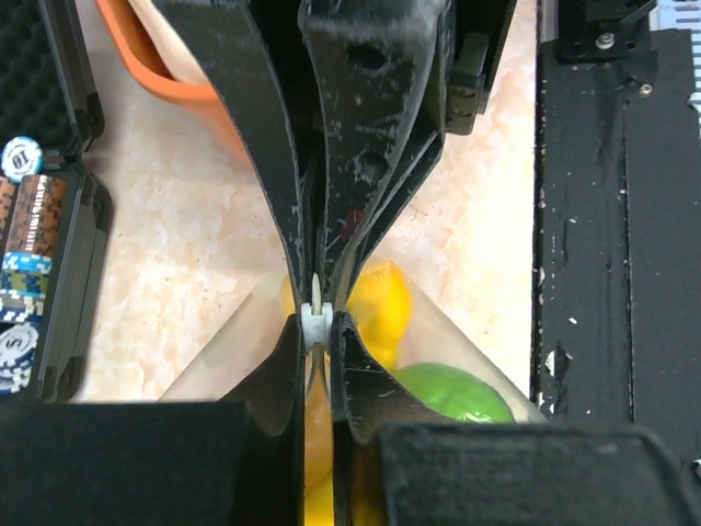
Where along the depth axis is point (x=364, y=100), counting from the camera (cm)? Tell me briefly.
Measured from the camera, point (x=364, y=100) is 9 cm away.

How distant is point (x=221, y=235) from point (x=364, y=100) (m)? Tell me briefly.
The distance from point (x=364, y=100) to point (x=221, y=235) is 0.34 m.

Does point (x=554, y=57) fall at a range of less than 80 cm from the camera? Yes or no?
yes

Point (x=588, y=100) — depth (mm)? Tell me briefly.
Looking through the camera, point (x=588, y=100) is about 399 mm away.

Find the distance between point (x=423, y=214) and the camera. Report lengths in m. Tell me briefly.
From the viewpoint of this photo, point (x=423, y=214) is 0.40 m away.

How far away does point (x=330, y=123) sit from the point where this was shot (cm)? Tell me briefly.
The camera sees point (x=330, y=123) at a depth of 10 cm.

